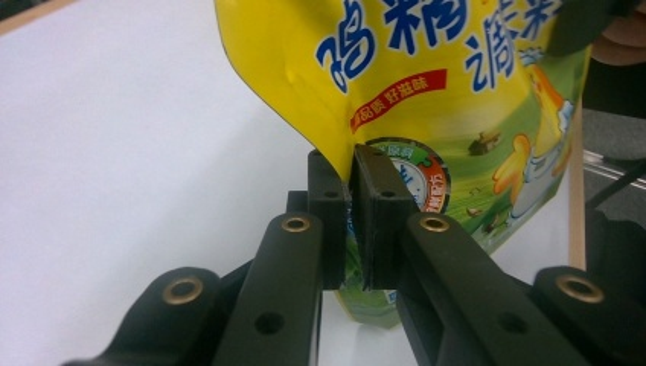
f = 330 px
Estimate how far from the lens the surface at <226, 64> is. approximately 306 mm
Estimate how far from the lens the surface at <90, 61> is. approximately 301 mm
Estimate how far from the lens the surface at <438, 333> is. approximately 67 mm
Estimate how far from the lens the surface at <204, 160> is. approximately 232 mm
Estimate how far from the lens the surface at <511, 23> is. approximately 104 mm
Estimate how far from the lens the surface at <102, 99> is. approximately 268 mm
